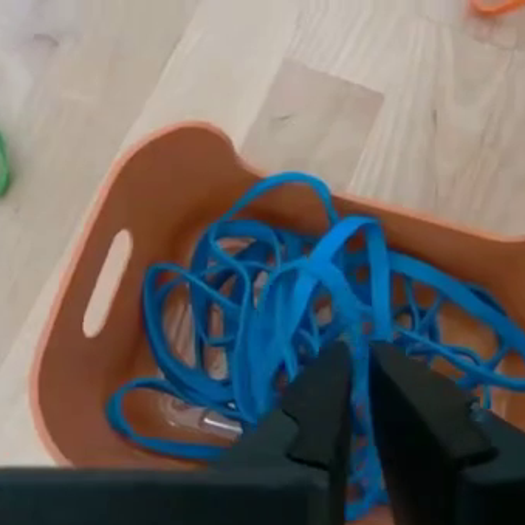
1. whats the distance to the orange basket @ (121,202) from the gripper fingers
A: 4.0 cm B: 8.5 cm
B
